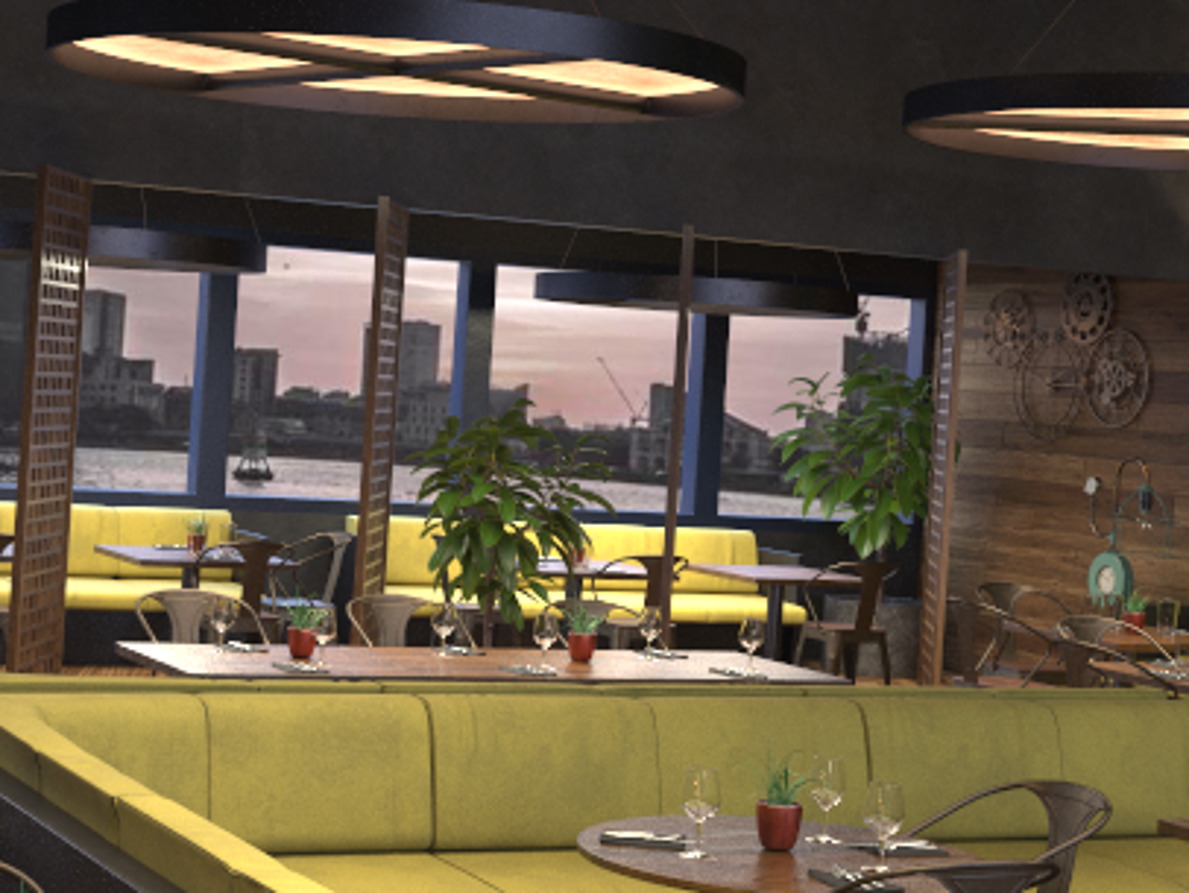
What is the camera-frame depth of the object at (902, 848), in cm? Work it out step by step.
Edges: (841, 852), (946, 846)
Real span across the line of sight ≈ 25.9 cm
Span in the image = √((946 - 841)² + (852 - 846)²) = 105 px
Focal length ≈ 2600 px
Distance from the camera = focal length · real span / span in the image = 2600 · 25.9 / 105 = 641.3 cm
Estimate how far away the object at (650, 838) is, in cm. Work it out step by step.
Edges: (597, 836), (692, 843)
Real span across the line of sight ≈ 22.9 cm
Span in the image = √((692 - 597)² + (843 - 836)²) = 95 px
Distance from the camera = focal length · real span / span in the image = 2600 · 22.9 / 95 = 626.7 cm
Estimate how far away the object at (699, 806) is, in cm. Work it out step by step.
Edges: (701, 766), (694, 859)
Real span across the line of sight ≈ 21.8 cm
Span in the image = √((701 - 694)² + (859 - 766)²) = 93 px
Distance from the camera = focal length · real span / span in the image = 2600 · 21.8 / 93 = 609.5 cm
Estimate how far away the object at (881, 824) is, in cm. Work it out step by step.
Edges: (889, 781), (880, 868)
Real span across the line of sight ≈ 20.5 cm
Span in the image = √((889 - 880)² + (868 - 781)²) = 87 px
Distance from the camera = focal length · real span / span in the image = 2600 · 20.5 / 87 = 612.6 cm
